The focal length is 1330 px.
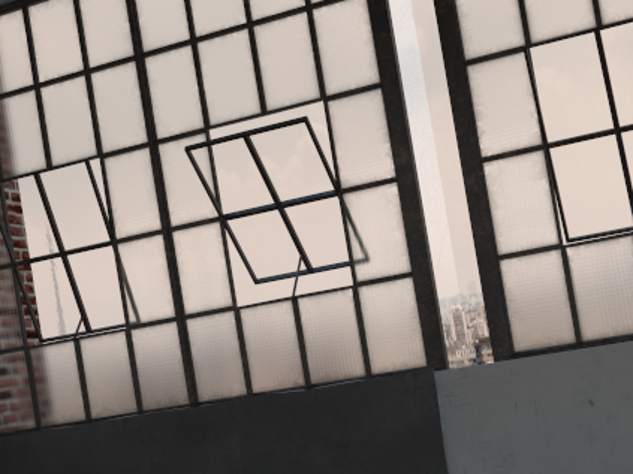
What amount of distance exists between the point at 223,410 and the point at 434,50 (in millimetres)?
27651

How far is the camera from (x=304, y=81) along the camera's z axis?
6516 mm

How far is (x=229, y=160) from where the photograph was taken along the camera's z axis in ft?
20.9

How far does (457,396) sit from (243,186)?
1.44 m

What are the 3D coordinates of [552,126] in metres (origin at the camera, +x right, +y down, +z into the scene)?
(1.03, -0.48, 6.11)

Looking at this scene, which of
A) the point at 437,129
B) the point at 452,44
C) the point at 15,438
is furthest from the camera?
the point at 437,129

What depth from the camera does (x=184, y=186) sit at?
6.69 meters

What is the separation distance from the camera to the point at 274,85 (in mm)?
6565

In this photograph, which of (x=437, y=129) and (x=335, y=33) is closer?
(x=335, y=33)

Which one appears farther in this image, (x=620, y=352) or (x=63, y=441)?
(x=63, y=441)

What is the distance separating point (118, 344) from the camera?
6765 mm

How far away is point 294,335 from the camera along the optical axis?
6465mm

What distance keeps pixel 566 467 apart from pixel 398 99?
184cm

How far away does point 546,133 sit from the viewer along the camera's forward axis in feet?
20.1

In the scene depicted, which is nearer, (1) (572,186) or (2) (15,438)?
(1) (572,186)

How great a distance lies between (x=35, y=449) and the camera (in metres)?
6.71

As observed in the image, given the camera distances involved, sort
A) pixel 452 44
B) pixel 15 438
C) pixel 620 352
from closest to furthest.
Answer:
pixel 620 352
pixel 452 44
pixel 15 438

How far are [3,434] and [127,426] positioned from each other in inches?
32.7

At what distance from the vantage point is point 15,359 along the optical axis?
6.96 metres

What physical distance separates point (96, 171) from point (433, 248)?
1001 cm

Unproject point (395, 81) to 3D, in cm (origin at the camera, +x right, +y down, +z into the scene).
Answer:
(36, -72, 634)

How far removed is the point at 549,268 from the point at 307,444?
136 cm

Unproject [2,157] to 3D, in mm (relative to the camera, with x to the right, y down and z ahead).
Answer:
(-1681, -432, 7043)
